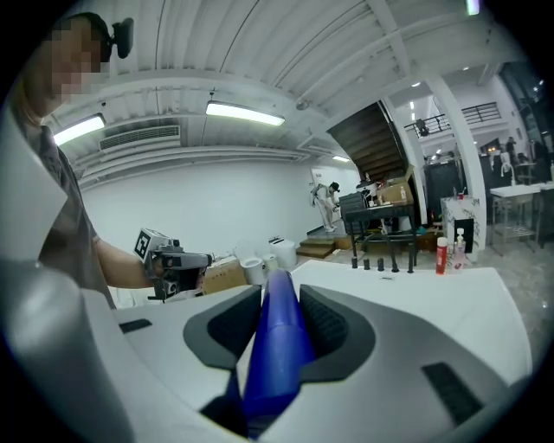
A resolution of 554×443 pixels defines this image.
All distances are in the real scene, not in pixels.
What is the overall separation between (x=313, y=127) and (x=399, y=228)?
2812 mm

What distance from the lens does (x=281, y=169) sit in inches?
135.95

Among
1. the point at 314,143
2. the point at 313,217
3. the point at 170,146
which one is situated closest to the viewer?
the point at 170,146

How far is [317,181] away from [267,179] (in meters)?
1.985

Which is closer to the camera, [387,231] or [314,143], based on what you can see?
[387,231]

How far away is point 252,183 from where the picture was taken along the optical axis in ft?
9.575

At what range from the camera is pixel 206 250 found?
7.422ft

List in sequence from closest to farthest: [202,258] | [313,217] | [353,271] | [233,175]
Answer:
[202,258]
[353,271]
[233,175]
[313,217]

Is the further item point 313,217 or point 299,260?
point 313,217

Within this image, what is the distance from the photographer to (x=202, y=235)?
2.242 m

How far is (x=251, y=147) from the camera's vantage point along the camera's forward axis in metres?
2.416

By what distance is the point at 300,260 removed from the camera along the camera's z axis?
9.062ft

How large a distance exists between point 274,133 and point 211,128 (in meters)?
1.369

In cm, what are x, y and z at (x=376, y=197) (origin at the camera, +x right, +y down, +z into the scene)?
(176.7, -43.5, 200.8)

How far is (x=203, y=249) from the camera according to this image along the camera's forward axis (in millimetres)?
2237

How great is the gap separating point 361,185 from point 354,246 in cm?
178.5

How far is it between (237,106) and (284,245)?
8.037ft

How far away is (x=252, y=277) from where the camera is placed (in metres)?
2.047

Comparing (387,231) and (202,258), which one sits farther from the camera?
(387,231)

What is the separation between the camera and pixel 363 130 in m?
2.270

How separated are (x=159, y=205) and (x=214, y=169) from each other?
50.08 inches

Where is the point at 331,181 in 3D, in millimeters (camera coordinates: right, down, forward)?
(2042, -1578, 4755)

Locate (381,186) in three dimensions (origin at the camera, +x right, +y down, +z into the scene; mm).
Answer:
(1913, -661, 2026)
